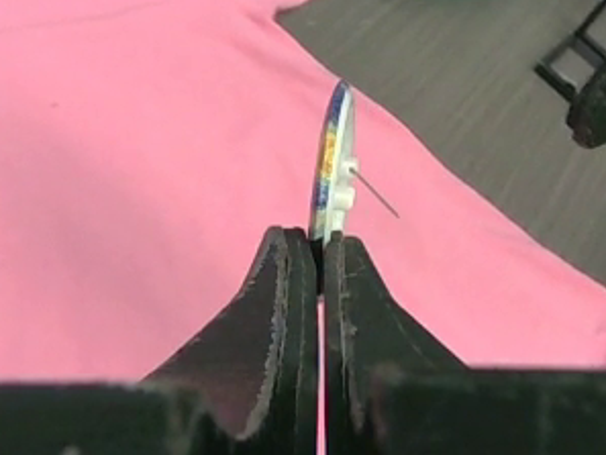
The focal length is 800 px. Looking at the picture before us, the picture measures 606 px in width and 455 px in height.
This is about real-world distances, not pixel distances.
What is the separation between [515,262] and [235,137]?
219 mm

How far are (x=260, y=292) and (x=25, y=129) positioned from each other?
44.0 centimetres

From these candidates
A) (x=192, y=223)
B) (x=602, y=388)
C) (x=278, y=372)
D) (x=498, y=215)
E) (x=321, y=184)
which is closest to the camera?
(x=602, y=388)

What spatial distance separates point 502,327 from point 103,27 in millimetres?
349

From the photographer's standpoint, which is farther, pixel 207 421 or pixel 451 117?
pixel 451 117

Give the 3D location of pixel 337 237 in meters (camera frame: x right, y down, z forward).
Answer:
(0.006, 0.002, 0.137)

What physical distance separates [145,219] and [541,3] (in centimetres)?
45.0

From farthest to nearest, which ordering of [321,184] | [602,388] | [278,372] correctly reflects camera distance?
[321,184] > [278,372] > [602,388]

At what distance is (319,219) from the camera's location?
13.8 centimetres

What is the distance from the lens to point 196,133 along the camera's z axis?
0.547 meters

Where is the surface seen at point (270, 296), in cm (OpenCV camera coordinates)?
(-0.4, 0.9, 10.8)

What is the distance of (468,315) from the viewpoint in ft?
1.782

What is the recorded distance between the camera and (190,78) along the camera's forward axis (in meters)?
0.568

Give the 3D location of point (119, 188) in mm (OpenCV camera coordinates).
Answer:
(-115, -25, 511)

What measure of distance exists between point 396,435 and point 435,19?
2.240ft

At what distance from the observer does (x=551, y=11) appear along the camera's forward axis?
0.738m

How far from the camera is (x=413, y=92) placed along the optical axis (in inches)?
24.81

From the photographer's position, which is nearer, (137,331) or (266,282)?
(266,282)

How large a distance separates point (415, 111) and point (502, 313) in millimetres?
172

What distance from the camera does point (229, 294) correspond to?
499 millimetres

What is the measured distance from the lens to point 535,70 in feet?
2.260

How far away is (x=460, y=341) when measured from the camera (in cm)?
53.2

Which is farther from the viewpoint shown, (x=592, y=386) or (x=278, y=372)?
(x=278, y=372)
